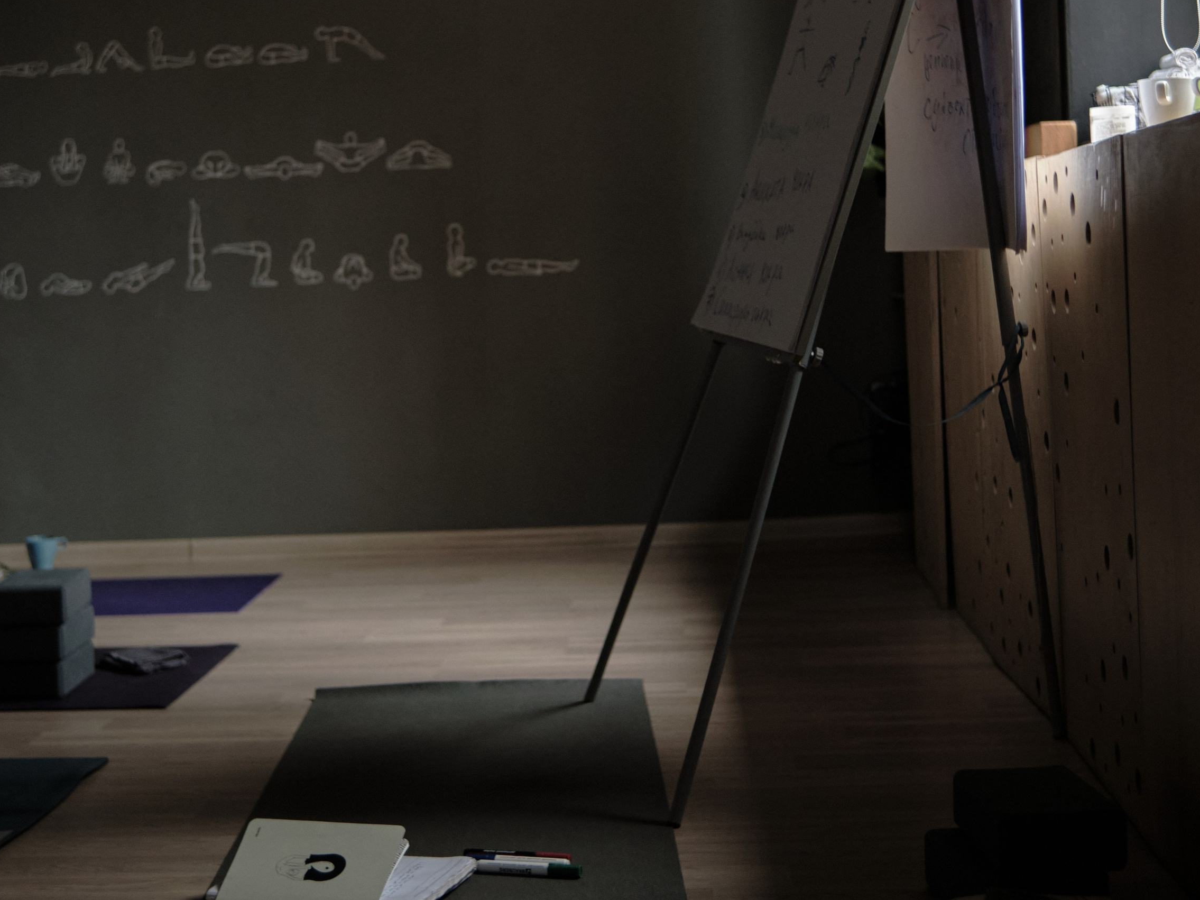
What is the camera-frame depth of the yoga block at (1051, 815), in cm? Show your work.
Edge pixels: (958, 826), (1125, 817)
Physical size parallel to the image plane ≈ 20.6 cm
Size in pixels = √((1125 - 958)² + (826 - 817)²) = 167 px
Focal length ≈ 1970 px
Distance from the camera = focal length · physical size / size in pixels = 1970 · 20.6 / 167 = 243.0 cm
